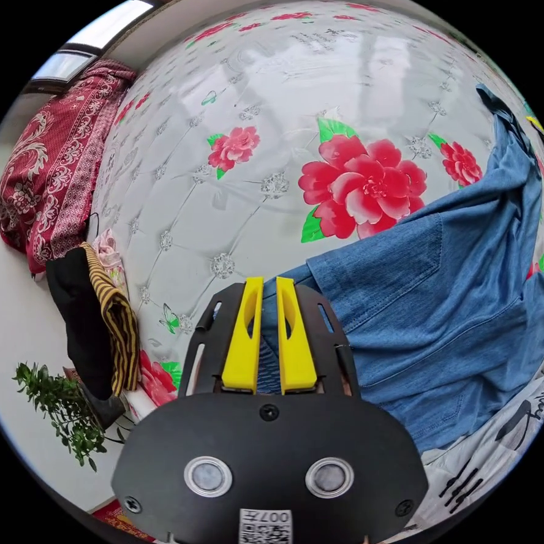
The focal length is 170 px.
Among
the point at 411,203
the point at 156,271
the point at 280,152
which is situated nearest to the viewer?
the point at 411,203

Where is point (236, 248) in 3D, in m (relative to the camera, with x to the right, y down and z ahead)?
(-0.039, -0.026, 0.185)

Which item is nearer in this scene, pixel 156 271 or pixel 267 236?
pixel 267 236

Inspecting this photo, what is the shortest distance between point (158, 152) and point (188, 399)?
368 millimetres

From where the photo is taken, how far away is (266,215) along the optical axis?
0.17 metres

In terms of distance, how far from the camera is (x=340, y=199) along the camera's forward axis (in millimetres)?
150

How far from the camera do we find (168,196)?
21.6 cm

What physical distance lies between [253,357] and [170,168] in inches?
11.60

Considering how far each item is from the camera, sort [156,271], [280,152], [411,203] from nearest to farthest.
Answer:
[411,203] → [280,152] → [156,271]

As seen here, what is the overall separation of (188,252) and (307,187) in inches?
6.30

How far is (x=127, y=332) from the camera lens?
0.761 feet

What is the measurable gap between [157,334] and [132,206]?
242mm

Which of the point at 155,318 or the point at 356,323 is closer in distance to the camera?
the point at 356,323

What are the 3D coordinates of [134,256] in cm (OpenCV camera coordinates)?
(-24.3, -2.9, 24.6)

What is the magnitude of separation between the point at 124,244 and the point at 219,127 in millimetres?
270

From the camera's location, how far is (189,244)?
0.20 m

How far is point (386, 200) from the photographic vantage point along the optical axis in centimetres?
13.6

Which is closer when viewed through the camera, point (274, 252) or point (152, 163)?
point (274, 252)

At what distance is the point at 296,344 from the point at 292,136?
20.6 centimetres

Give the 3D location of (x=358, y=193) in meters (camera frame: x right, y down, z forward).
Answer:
(0.083, -0.076, 0.144)

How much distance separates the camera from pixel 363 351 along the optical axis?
0.13 m

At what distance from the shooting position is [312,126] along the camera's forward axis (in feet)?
0.50

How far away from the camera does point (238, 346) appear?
72mm
